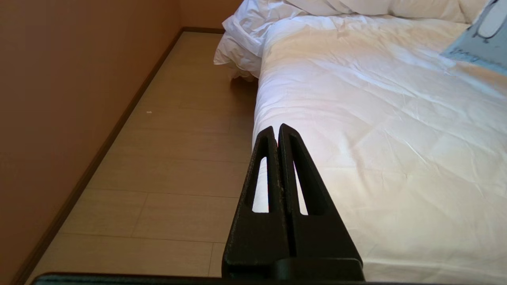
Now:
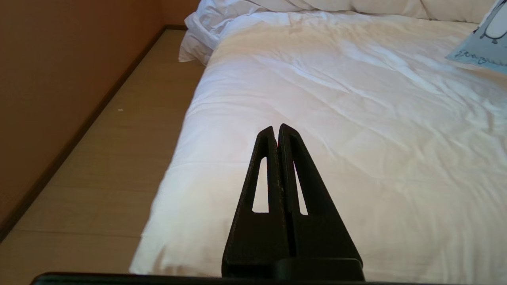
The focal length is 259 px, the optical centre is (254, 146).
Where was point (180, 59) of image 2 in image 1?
[215, 62]
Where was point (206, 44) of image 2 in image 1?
[246, 47]
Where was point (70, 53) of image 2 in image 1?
[105, 55]
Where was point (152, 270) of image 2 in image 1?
hidden
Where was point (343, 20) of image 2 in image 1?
[383, 24]
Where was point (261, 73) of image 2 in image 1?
[325, 77]
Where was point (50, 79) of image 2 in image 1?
[89, 82]
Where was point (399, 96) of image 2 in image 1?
[465, 100]
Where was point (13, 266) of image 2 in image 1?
[62, 270]
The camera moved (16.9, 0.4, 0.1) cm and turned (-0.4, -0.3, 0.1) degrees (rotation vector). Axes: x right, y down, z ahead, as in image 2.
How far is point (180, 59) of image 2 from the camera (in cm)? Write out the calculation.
Match in image 1: (215, 62)
Lens distortion: small
Without the rotation = (215, 62) rotated by (0.4, 0.3, -0.1) degrees = (216, 60)
Disparity in x = 216 - 180 = 36 px
Pixels from centre = 216 - 254 = -38 px
Depth = (focal length * move right - pixels from centre * move ahead) / disparity = (259 * 16.9 - (-38) * 0.1) / 36 = (4377.1 - (-3.8)) / 36 = 4380.9 / 36 = 121.7 cm
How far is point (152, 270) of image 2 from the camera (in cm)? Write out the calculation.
Match in image 1: hidden, so can't triangulate
Depth by eye ≈ 35.9 cm
